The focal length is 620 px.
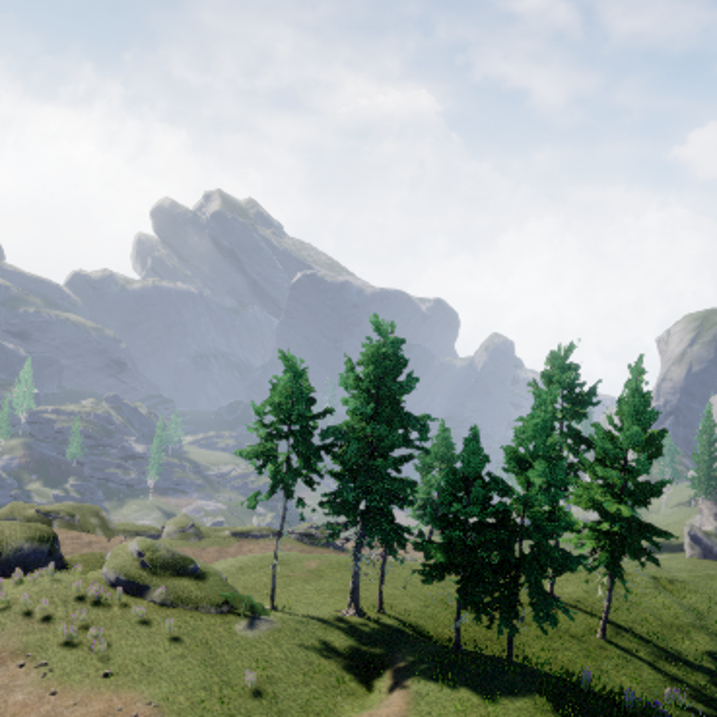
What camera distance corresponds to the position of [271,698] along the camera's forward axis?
21964 mm

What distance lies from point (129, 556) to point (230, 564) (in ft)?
31.4

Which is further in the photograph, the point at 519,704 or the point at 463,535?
the point at 463,535

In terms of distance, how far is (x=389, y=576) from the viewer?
37.7m

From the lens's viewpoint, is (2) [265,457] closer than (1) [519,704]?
No

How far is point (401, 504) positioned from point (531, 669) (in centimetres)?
740

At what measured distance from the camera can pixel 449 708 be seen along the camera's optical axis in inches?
838

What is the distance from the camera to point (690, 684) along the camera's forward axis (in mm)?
30596

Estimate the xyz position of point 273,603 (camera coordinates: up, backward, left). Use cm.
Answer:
(-1196, -3081, 448)

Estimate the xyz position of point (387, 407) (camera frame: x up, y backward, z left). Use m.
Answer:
(-2.26, -29.21, -1.01)

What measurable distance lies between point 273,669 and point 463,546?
864 centimetres

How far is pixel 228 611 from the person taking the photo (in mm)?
27820

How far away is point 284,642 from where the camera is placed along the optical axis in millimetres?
26172

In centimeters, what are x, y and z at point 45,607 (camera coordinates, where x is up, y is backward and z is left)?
(-1080, -2567, 1361)

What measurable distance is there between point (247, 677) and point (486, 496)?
37.4 feet

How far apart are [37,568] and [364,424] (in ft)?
61.1

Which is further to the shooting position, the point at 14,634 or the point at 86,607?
the point at 86,607

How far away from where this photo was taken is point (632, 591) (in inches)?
1507

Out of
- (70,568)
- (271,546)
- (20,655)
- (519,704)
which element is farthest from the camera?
(271,546)

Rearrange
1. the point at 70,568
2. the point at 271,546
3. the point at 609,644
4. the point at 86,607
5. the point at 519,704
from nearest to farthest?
the point at 519,704, the point at 86,607, the point at 70,568, the point at 609,644, the point at 271,546

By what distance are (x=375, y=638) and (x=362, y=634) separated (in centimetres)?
61

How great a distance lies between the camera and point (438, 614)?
32.0 meters

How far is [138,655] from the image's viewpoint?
77.5ft
